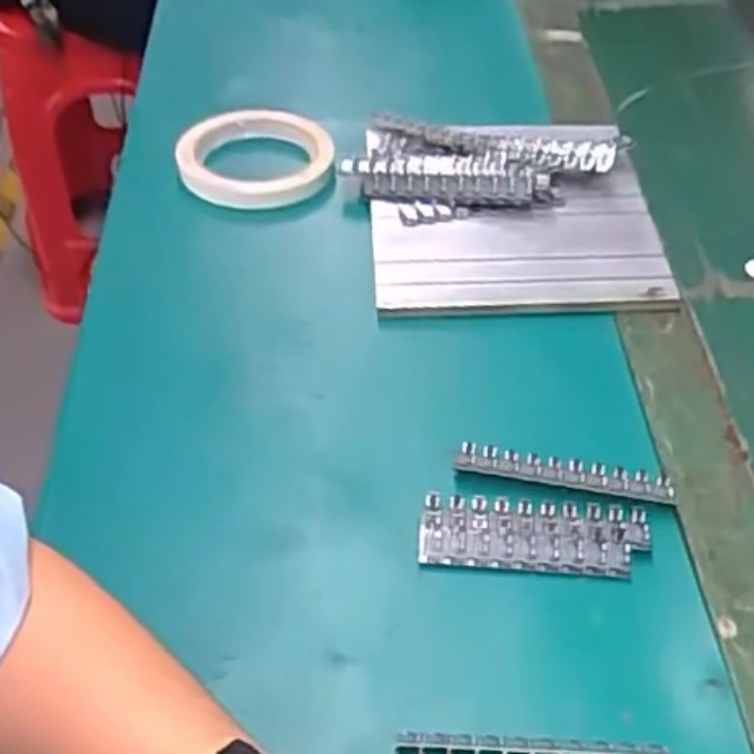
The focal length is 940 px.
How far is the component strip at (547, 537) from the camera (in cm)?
44.3
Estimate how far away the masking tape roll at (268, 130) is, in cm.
63.4
